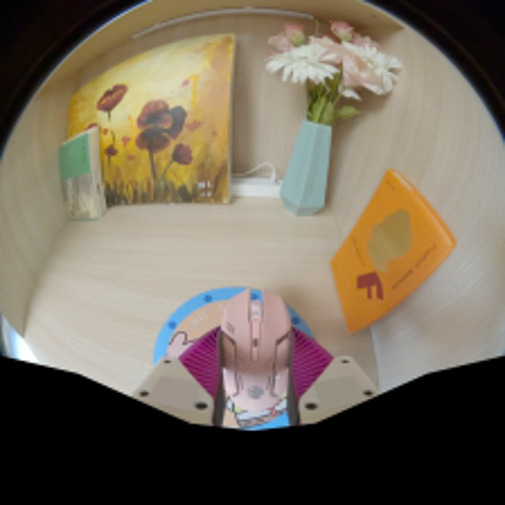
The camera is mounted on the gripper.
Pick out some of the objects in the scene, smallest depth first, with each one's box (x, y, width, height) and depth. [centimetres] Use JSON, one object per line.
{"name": "orange book", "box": [331, 169, 124, 165], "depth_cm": 16.6}
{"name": "round blue mouse pad", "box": [153, 286, 160, 145], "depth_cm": 16.6}
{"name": "light blue vase", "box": [280, 119, 51, 97], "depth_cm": 33.9}
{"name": "white power strip", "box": [230, 162, 52, 36], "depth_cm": 43.2}

